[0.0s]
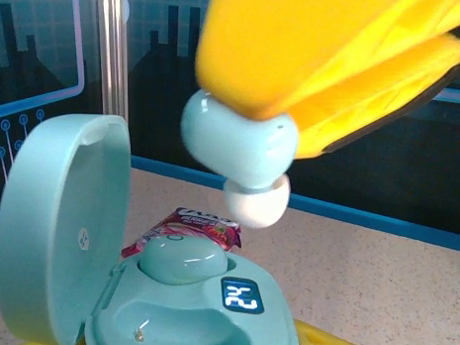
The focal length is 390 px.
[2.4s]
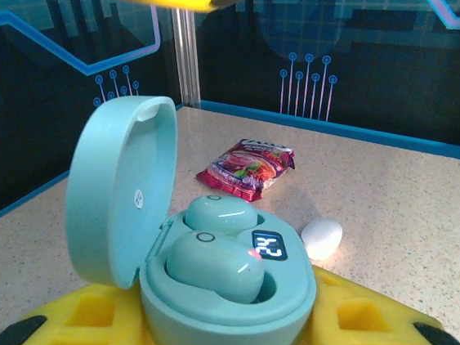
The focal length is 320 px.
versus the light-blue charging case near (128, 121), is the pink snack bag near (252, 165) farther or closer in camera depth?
Farther
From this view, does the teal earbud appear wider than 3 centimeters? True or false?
False
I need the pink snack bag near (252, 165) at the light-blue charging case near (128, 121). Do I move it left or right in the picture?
Left
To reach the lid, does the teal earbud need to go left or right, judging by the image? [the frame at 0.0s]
Left
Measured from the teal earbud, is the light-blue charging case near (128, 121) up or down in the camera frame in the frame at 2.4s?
Up
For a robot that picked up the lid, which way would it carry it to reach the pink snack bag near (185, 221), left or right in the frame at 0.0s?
Right
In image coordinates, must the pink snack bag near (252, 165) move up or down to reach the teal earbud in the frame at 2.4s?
Down
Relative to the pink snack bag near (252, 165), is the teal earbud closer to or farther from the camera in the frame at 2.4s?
Closer
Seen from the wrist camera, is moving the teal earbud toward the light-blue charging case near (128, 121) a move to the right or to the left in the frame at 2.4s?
Left
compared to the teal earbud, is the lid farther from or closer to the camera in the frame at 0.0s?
Closer
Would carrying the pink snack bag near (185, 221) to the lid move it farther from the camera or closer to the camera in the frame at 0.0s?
Closer
